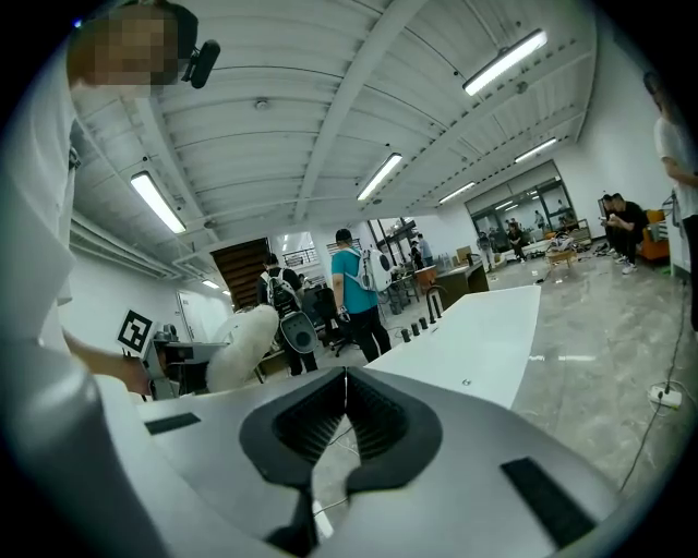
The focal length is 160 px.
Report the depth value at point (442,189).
375 cm
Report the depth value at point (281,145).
148 cm
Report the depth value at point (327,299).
241 cm
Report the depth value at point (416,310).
344 cm
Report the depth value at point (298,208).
280 cm
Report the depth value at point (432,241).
460 cm
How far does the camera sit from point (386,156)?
220 cm
